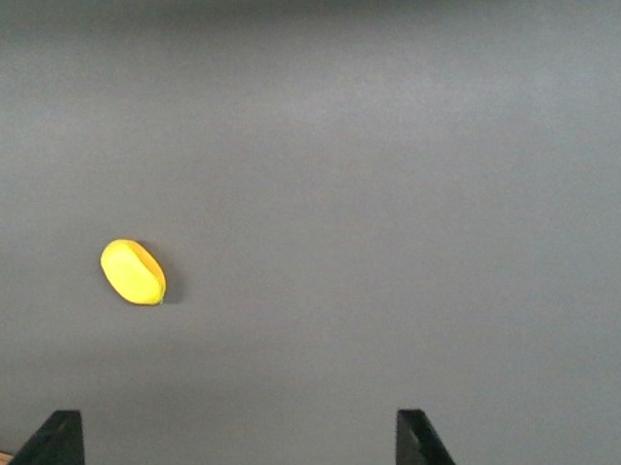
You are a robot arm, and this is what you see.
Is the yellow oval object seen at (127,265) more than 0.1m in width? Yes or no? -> No
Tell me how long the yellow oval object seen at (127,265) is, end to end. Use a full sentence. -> Measured end to end, the yellow oval object seen at (127,265) is approximately 0.082m.
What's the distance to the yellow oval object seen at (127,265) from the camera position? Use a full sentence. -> The image puts the yellow oval object seen at (127,265) at a depth of 0.576m.
